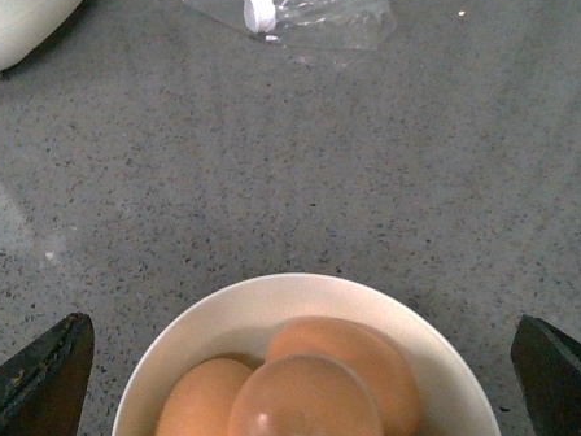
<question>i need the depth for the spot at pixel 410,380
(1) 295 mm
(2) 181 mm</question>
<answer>2</answer>
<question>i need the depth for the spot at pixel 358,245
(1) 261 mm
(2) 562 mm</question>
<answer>1</answer>
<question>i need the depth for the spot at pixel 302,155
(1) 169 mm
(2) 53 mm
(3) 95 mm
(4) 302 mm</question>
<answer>4</answer>
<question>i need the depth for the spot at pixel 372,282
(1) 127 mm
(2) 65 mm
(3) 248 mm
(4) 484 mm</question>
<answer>3</answer>
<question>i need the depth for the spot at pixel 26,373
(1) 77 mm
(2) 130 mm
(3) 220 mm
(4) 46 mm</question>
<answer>1</answer>
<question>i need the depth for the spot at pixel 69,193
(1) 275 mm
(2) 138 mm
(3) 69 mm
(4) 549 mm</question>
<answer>1</answer>
